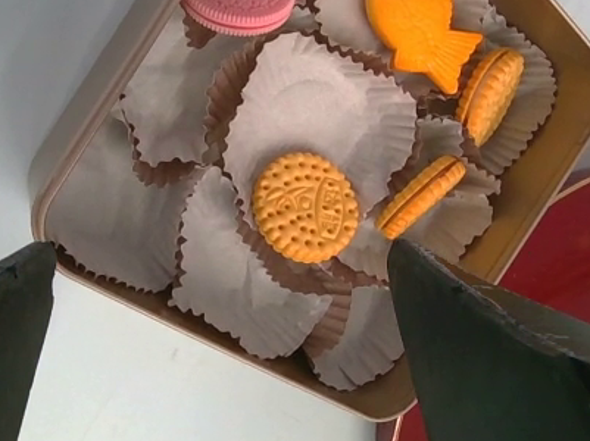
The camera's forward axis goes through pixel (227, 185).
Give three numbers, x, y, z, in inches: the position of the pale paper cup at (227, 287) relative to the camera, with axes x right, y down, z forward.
[0.0, 1.7, 9.7]
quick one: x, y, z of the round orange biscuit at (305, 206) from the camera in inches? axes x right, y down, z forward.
[1.3, 0.4, 9.6]
